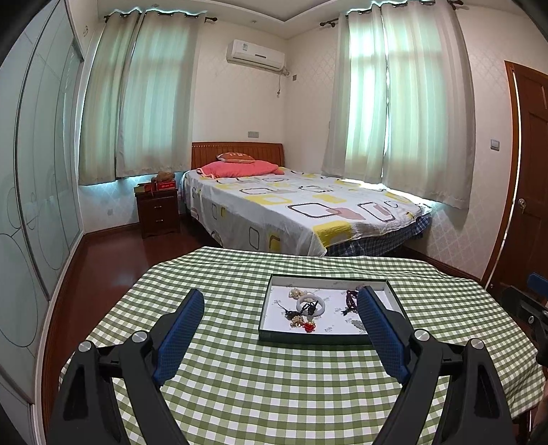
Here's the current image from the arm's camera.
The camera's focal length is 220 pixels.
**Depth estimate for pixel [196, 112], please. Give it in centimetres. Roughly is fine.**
Approx. 232 cm

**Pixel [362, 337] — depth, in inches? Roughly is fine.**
Approx. 14 in

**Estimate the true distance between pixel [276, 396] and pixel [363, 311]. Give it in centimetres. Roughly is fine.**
Approx. 29 cm

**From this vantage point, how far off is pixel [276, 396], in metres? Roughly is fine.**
Approx. 0.27 m

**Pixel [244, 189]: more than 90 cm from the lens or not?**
Yes

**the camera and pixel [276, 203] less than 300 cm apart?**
Yes

